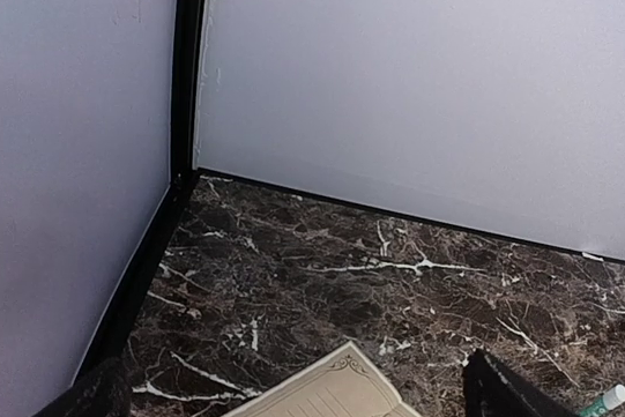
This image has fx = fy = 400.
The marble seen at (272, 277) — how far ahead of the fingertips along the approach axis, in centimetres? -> approximately 32.2 cm
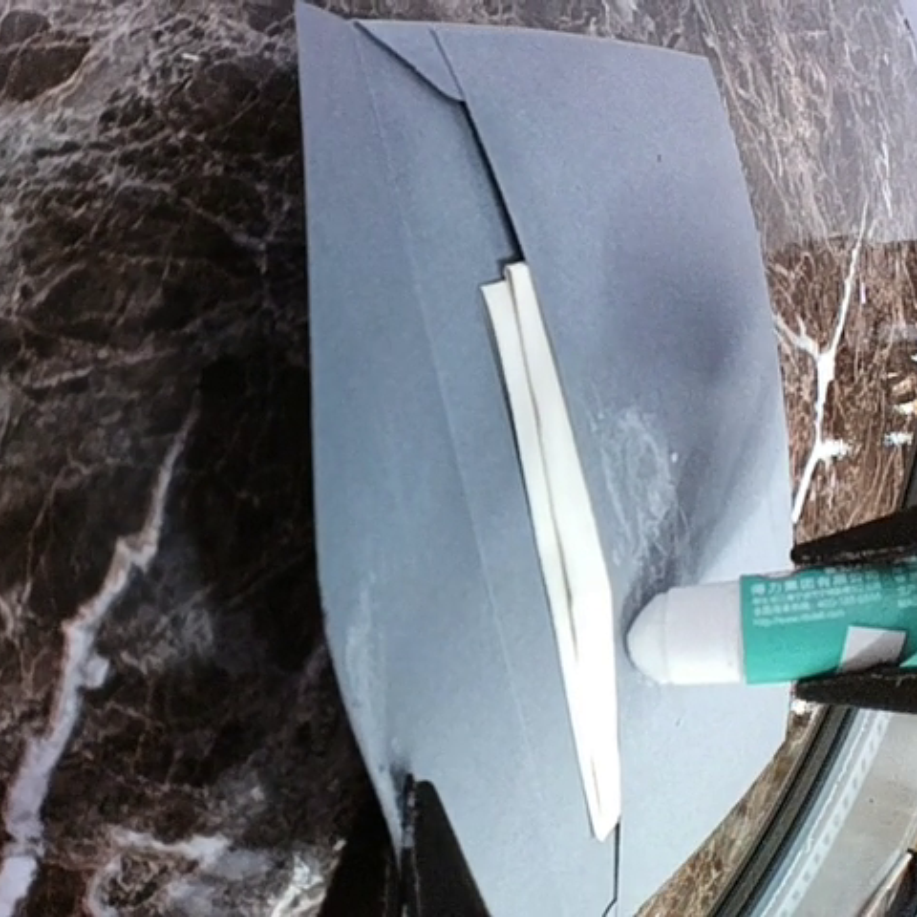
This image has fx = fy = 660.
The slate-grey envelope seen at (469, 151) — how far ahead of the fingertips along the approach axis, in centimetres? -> approximately 4.7 cm
